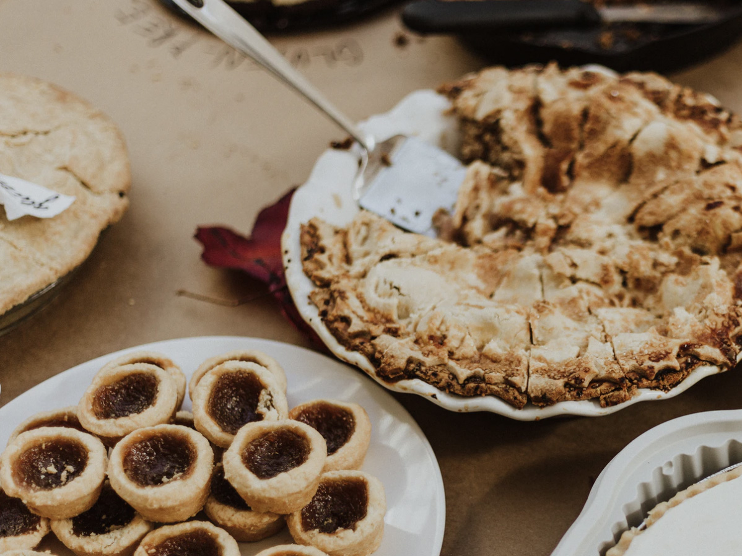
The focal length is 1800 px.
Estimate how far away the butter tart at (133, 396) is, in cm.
80.1
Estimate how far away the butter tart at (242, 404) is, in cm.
80.3
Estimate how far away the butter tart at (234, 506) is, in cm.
77.5
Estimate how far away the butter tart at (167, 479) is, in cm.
76.8
